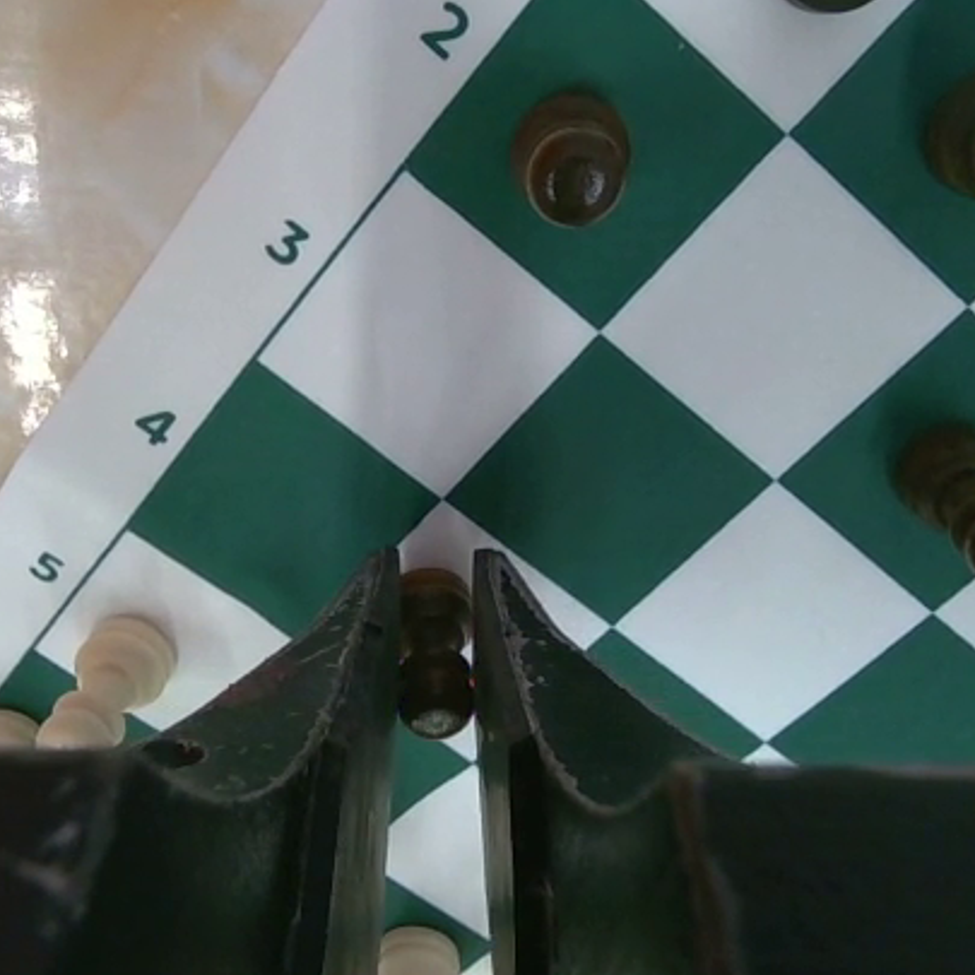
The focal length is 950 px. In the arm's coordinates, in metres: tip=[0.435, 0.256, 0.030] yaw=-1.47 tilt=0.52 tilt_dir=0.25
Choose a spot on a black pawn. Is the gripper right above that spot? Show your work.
Black pawn: at (432, 595)
Spot straight below the gripper: (442, 547)
Gap right in the image ~ -0.001 m
Gap up in the image ~ -0.005 m
Image right, in the arm's axes = (cos(yaw), sin(yaw)) = (cos(-1.47), sin(-1.47)) = (0.101, -0.995)
Image up, in the arm's axes = (-sin(yaw), cos(yaw)) = (0.995, 0.101)
Move = gap right * image right + gap up * image up = -0.001 * (0.101, -0.995) + (-0.005) * (0.995, 0.101) = (-0.005, 0.000) m
Goal = tip + move = (0.435, 0.256) + (-0.005, 0.000) = (0.430, 0.256) m
Length of the move = sqrt((-0.005)**2 + 0.000**2) = 0.005 m
Lined up (within 0.02 m)? 0.005 < 0.02, so yes
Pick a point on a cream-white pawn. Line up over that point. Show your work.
Cream-white pawn: at (128, 660)
Spot straight below the gripper: (442, 547)
Gap right in the image ~ -0.052 m
Gap up in the image ~ -0.021 m
Image right, in the arm's axes = (cos(yaw), sin(yaw)) = (cos(-1.47), sin(-1.47)) = (0.101, -0.995)
Image up, in the arm's axes = (-sin(yaw), cos(yaw)) = (0.995, 0.101)
Move = gap right * image right + gap up * image up = -0.052 * (0.101, -0.995) + (-0.021) * (0.995, 0.101) = (-0.026, 0.050) m
Goal = tip + move = (0.435, 0.256) + (-0.026, 0.050) = (0.409, 0.306) m
Length of the move = sqrt((-0.026)**2 + 0.050**2) = 0.056 m
Lined up to begin with (within 0.02 m)? 0.056 >= 0.02, so no
